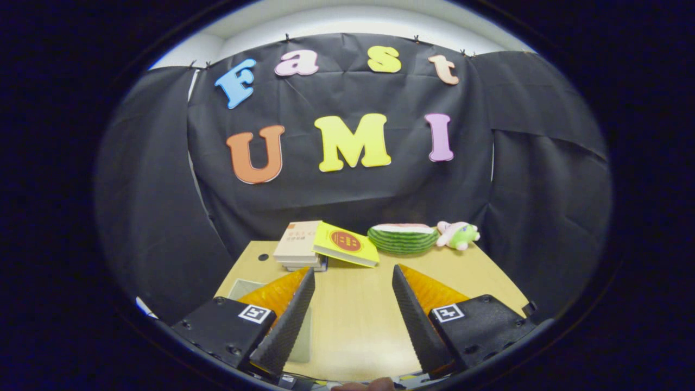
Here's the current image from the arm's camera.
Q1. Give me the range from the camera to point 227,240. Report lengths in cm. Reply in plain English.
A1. In this image, the depth of point 227,240 is roughly 90.3 centimetres.

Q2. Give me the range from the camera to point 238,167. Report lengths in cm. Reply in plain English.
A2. In this image, the depth of point 238,167 is roughly 76.0 centimetres.

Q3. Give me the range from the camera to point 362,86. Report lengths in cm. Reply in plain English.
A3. In this image, the depth of point 362,86 is roughly 66.4 centimetres.

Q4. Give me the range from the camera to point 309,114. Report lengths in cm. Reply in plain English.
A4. In this image, the depth of point 309,114 is roughly 70.7 centimetres.

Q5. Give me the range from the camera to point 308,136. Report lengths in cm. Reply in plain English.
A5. In this image, the depth of point 308,136 is roughly 74.4 centimetres.

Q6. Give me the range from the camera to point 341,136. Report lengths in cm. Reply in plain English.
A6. In this image, the depth of point 341,136 is roughly 75.8 centimetres.

